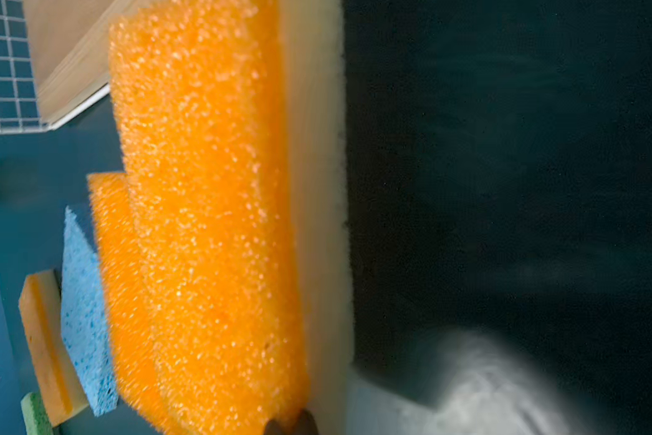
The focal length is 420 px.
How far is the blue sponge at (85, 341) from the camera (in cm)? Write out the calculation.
Physical span ≈ 13.7 cm
Opposite edges: (66, 208), (97, 416)
Apparent span = √((97 − 66)² + (416 − 208)²) = 210 px
Distance from the camera = focal length × physical span ÷ apparent span = 420 × 13.7 ÷ 210 = 27.4 cm
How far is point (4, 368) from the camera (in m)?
0.66
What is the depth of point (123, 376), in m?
0.21
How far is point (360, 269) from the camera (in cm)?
12.3
